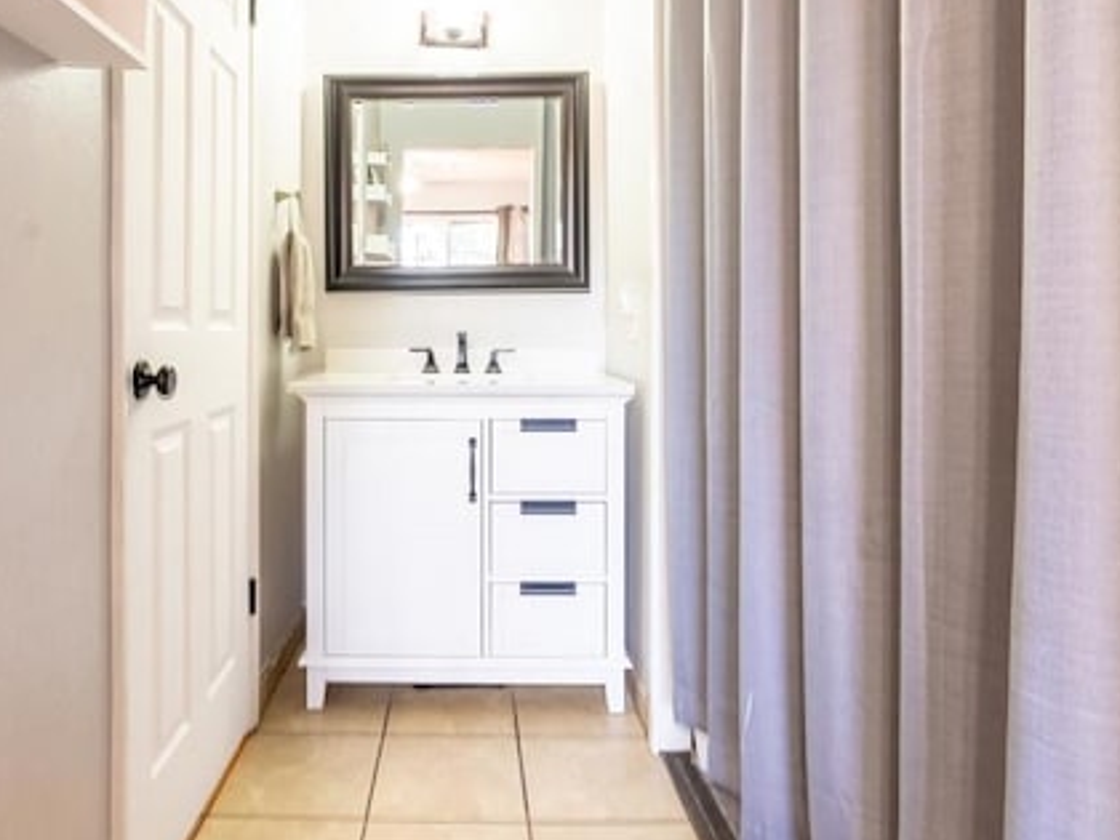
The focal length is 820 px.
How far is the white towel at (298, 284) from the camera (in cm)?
236.1
